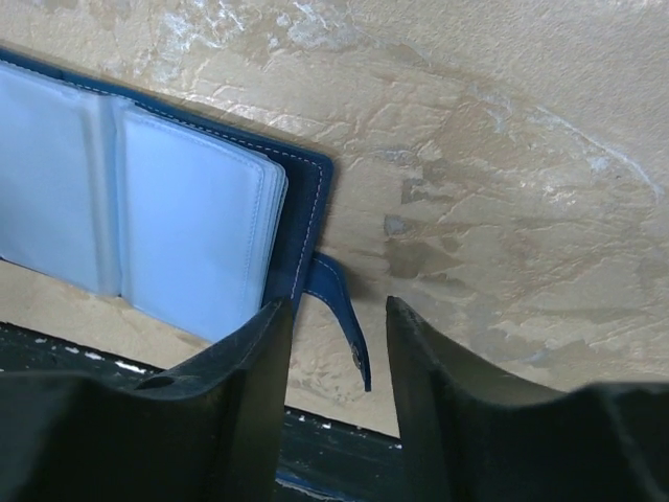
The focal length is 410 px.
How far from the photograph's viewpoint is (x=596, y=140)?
0.122 metres

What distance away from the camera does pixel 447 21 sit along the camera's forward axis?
114mm

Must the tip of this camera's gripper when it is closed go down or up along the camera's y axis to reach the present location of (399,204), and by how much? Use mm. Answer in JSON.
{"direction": "up", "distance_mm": 37}

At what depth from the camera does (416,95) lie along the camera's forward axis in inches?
4.98

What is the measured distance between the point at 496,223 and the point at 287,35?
0.092 metres

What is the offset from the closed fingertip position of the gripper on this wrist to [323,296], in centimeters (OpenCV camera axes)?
(-0.7, -0.2, 2.3)

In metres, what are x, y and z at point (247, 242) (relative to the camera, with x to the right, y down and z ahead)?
(-0.035, -0.006, 0.153)

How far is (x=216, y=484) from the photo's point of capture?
0.066 m

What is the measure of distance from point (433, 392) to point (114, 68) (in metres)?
0.149

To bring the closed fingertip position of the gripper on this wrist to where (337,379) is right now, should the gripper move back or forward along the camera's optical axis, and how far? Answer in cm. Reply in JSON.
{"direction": "forward", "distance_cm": 5.4}

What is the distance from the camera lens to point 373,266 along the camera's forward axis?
0.535ft

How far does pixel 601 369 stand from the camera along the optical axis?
16.6 centimetres

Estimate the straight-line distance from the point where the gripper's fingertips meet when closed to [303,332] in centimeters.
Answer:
4.7

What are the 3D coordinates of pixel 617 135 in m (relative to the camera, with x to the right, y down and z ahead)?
(0.081, -0.036, 0.120)

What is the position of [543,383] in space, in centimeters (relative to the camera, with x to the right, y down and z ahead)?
(8.7, 5.4, 17.6)

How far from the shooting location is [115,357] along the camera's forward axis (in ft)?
0.761

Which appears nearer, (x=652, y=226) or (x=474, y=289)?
(x=652, y=226)

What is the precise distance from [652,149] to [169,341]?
220mm

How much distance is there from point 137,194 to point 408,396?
124 mm

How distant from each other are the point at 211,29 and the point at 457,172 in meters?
0.091

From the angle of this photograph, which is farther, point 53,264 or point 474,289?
point 53,264

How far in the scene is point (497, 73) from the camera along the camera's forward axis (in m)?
0.119

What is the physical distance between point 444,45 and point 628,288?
106 millimetres

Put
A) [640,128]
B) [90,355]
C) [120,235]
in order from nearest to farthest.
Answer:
[640,128], [120,235], [90,355]

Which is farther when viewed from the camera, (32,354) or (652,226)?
(32,354)

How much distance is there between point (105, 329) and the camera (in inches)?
8.74

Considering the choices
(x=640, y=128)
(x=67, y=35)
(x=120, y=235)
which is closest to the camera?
(x=640, y=128)
